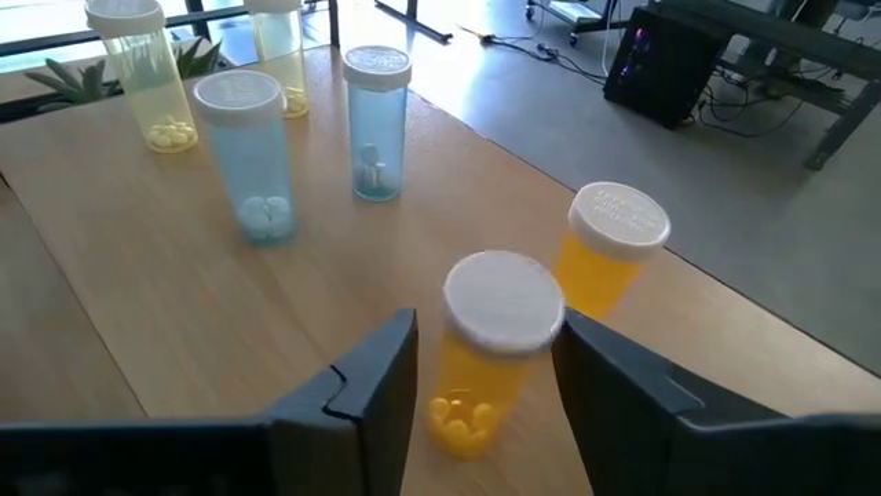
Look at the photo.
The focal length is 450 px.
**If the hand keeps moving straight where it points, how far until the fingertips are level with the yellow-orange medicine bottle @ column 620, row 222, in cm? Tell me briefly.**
Around 1.8 cm to go.

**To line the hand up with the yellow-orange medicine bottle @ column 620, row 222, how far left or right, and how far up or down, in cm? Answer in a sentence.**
Move the gripper 3.5 cm to the right and 2.0 cm up.

